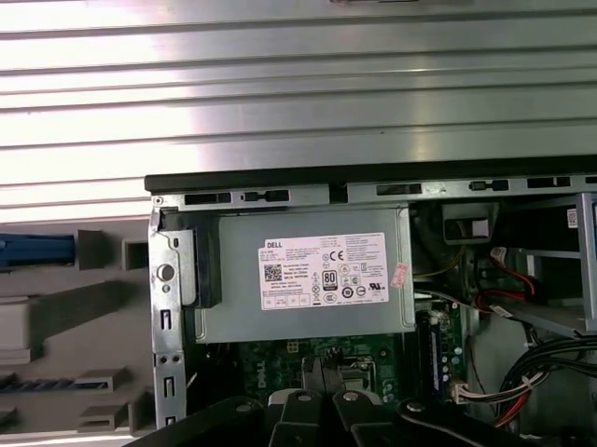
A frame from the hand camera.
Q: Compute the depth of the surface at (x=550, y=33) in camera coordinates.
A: Its depth is about 0.392 m.
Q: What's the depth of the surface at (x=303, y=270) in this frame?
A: Looks like 0.223 m.
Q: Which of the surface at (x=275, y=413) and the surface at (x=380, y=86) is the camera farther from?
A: Looks like the surface at (x=380, y=86).
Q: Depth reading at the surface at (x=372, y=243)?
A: The depth is 0.224 m.
